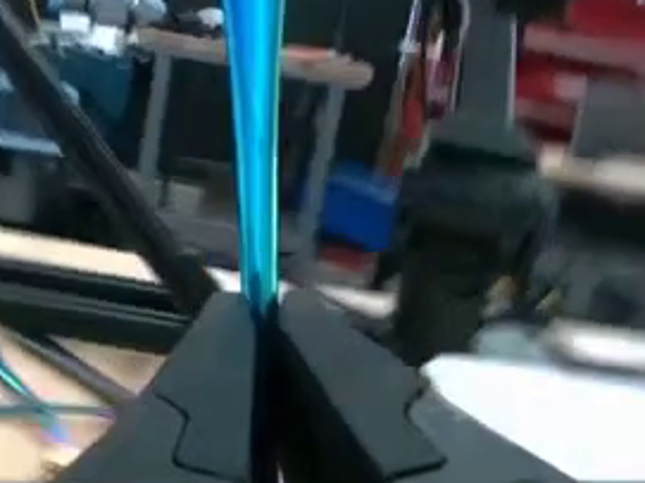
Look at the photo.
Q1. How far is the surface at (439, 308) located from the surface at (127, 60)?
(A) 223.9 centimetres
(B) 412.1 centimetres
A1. A

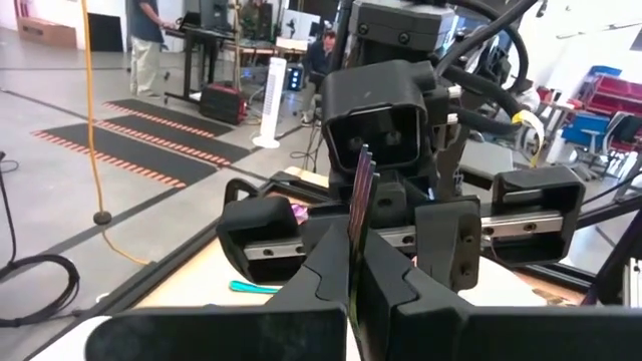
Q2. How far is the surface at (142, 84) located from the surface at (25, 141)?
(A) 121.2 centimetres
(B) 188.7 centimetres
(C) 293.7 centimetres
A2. B

